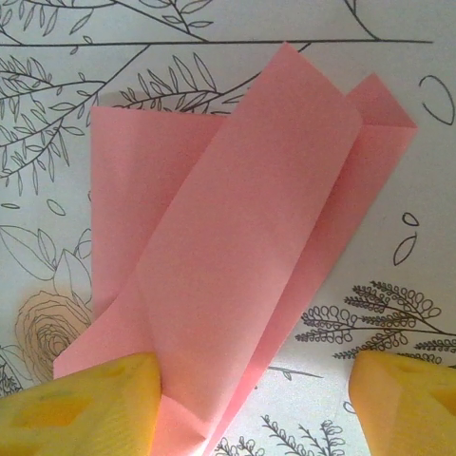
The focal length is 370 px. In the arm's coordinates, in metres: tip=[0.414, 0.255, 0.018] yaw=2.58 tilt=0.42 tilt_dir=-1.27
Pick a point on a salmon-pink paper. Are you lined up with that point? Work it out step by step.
Salmon-pink paper: pixel (237, 238)
Where the gripper would land: (267, 360)
Gap right in the image ≈ -0.004 m
Gap up in the image ≈ 0.034 m
Image right, in the arm's axes = (cos(yaw), sin(yaw)) = (cos(2.58), sin(2.58)) = (-0.846, 0.533)
Image up, in the arm's axes = (-sin(yaw), cos(yaw)) = (-0.533, -0.846)
Move = gap right * image right + gap up * image up = -0.004 * (-0.846, 0.533) + 0.034 * (-0.533, -0.846) = (-0.015, -0.031) m
Target = tip + move = (0.414, 0.255) + (-0.015, -0.031) = (0.399, 0.224) m
Distance to move = sqrt((-0.015)^2 + (-0.031)^2) = 0.034 m
Lined up (within 0.02 m)? 0.034 >= 0.02, so no
